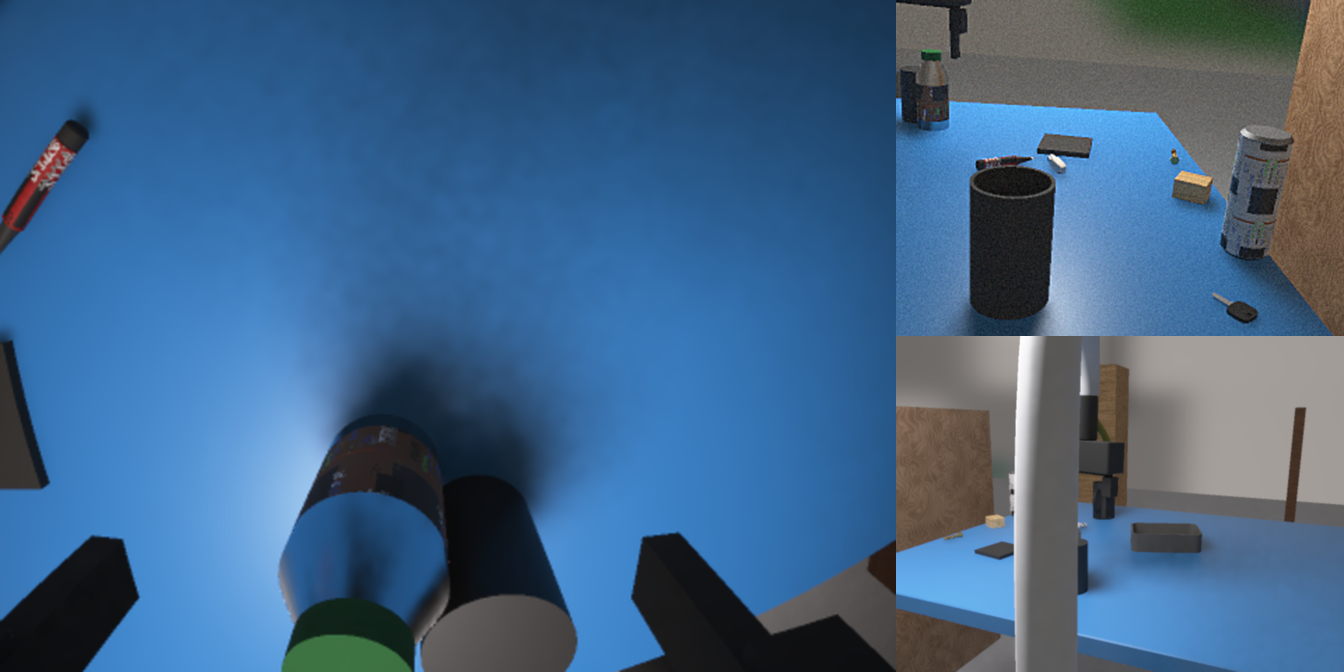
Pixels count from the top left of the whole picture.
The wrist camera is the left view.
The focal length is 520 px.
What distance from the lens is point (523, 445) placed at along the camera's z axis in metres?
0.216

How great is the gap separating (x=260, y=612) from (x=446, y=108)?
0.820 ft

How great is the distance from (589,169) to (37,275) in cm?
25.3

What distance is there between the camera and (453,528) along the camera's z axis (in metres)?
0.177

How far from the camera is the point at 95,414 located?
0.669 feet

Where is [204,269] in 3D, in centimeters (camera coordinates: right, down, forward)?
(-10.0, -2.9, 19.7)

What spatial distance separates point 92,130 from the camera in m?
0.184

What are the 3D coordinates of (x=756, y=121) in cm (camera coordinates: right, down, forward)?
(14.2, -10.2, 19.8)

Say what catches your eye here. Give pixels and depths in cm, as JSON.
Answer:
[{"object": "marker", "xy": [37, 183], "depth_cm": 17.3}, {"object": "cylinder", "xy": [496, 600], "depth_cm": 13.3}, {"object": "bottle", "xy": [365, 570], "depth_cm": 11.3}]

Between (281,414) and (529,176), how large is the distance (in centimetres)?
14.0

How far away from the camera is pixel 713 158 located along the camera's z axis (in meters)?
0.200

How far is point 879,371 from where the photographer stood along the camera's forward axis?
221 millimetres

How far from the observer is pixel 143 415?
205 millimetres

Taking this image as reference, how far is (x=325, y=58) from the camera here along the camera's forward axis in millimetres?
187
